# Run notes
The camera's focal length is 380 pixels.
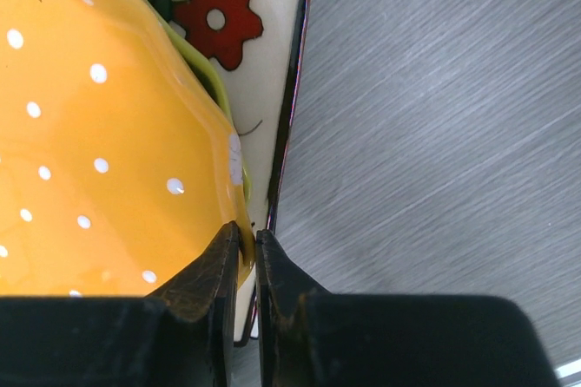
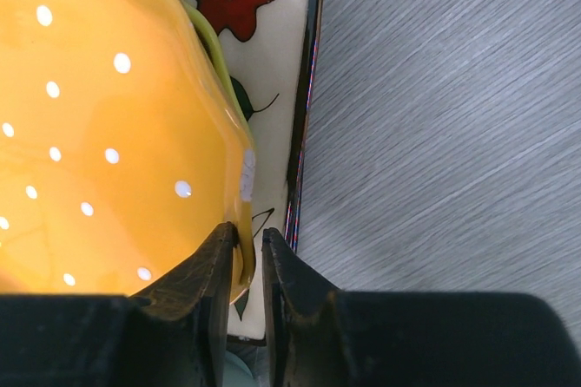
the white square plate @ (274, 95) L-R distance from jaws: Right by 1 cm.
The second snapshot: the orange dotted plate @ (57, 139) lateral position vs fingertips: Left by 8 cm.
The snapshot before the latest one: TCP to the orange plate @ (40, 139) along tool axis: 4 cm.
